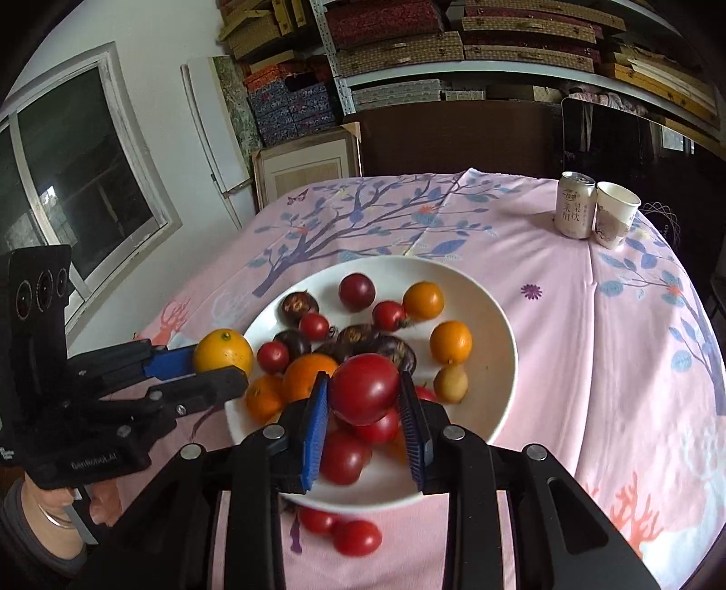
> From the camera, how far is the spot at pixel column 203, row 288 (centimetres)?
It's 43.5 cm away.
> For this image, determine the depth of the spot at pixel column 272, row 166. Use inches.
51.0 in or so.
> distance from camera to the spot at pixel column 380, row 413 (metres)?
Estimated at 0.112 m.
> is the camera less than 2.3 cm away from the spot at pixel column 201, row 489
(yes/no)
No
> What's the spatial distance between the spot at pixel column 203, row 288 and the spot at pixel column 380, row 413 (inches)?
Best guess: 17.5 in.
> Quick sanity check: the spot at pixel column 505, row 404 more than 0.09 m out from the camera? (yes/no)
Yes
